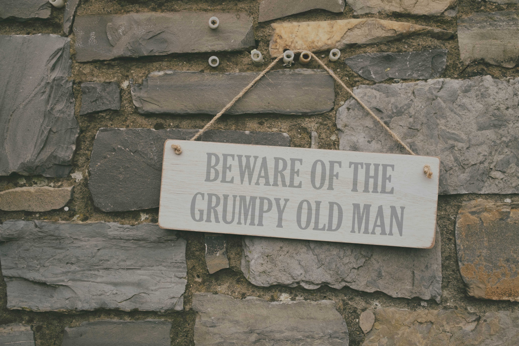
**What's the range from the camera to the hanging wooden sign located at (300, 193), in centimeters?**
About 39.0 cm

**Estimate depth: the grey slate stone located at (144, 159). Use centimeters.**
About 41.2 cm

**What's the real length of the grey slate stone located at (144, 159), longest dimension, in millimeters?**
About 226 mm

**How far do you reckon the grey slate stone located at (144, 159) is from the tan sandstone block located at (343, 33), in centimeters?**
About 26.3 cm

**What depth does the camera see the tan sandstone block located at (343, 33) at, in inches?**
About 16.1 in

